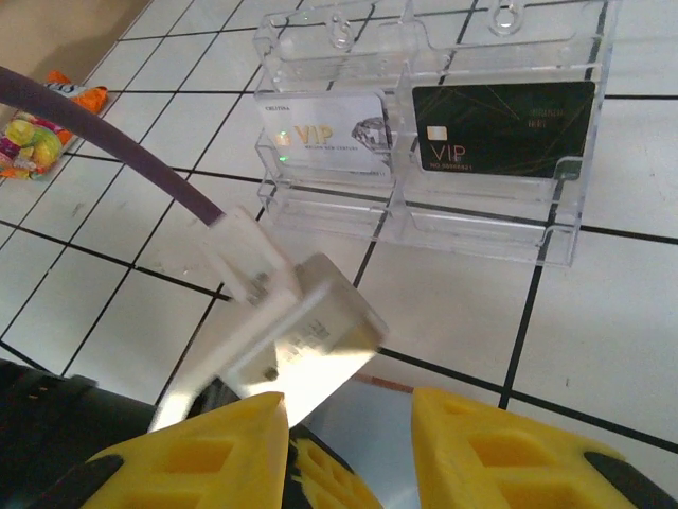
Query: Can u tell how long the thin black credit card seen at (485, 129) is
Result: 83 millimeters
